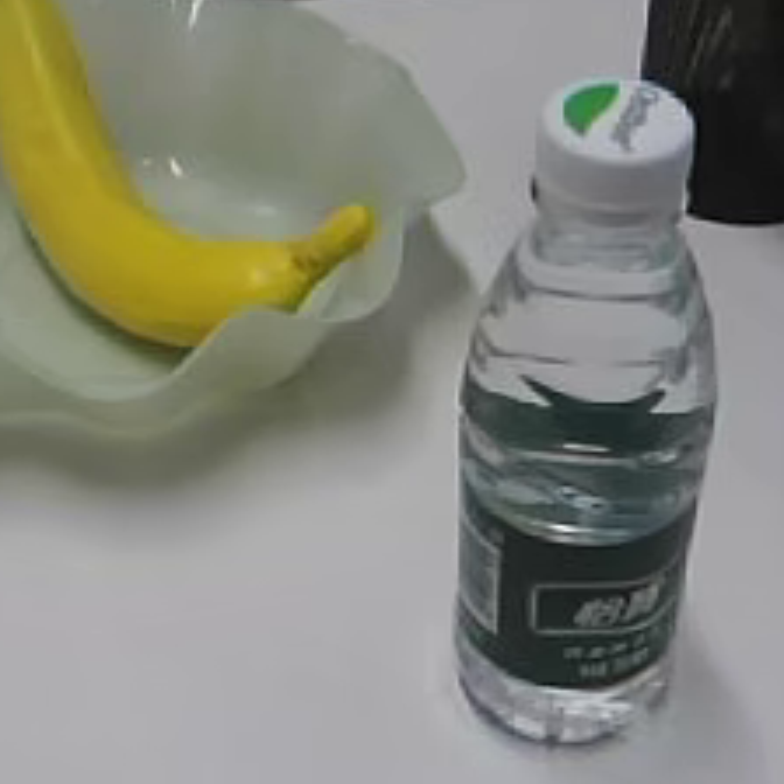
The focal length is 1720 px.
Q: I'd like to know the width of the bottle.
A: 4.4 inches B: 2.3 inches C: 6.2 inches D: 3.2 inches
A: B
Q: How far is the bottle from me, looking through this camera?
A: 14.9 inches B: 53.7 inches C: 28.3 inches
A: A
